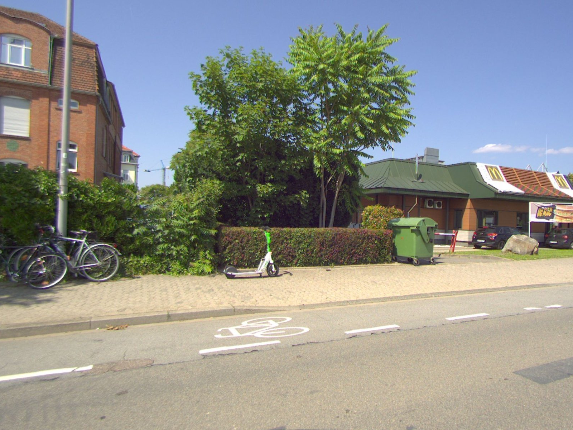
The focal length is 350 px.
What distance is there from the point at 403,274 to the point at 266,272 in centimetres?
353

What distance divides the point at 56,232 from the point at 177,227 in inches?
89.8

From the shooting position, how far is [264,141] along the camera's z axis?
9866mm

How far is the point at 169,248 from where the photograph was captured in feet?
27.1

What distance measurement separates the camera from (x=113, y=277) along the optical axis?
7444mm

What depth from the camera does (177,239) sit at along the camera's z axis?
8.57 meters

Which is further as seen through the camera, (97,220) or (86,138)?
(86,138)

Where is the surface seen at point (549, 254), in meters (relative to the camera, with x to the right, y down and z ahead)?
(10.26, 1.48, 13.13)

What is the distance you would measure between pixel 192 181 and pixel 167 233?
1.71 metres

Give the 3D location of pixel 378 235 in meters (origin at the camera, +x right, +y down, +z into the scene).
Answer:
(2.78, 0.59, 10.47)

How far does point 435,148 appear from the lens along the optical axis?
988 inches

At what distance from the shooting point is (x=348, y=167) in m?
10.8

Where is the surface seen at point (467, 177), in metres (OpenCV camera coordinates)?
(11.83, -2.33, 22.39)

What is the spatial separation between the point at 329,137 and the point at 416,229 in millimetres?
3775

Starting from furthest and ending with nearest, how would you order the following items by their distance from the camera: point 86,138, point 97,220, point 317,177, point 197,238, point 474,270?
point 86,138 → point 317,177 → point 474,270 → point 197,238 → point 97,220

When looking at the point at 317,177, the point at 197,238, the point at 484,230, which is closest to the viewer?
the point at 197,238

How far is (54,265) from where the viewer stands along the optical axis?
23.8 ft

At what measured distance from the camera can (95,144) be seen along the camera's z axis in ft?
91.3

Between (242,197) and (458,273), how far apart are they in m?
7.63

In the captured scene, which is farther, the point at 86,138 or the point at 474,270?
the point at 86,138

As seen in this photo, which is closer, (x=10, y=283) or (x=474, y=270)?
(x=10, y=283)

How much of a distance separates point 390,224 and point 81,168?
2292cm

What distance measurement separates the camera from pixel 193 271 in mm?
8279
